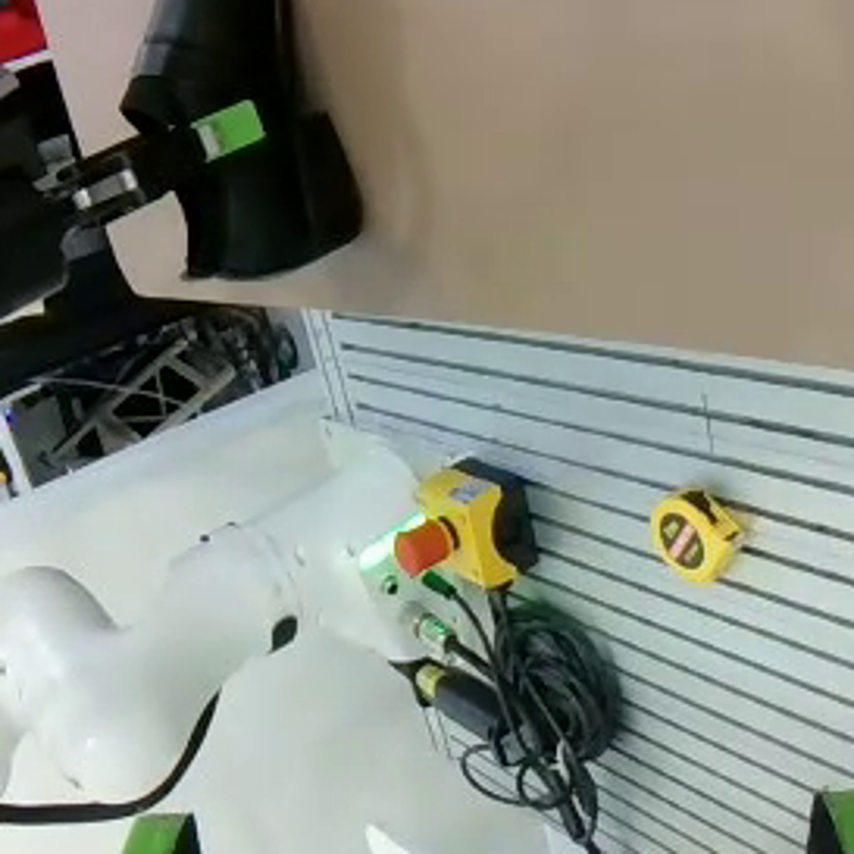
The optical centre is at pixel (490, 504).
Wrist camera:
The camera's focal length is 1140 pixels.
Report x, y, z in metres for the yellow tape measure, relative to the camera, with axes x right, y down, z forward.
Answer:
(0.128, 0.018, 0.714)
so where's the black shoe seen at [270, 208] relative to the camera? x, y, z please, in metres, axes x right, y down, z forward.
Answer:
(-0.119, -0.158, 0.591)
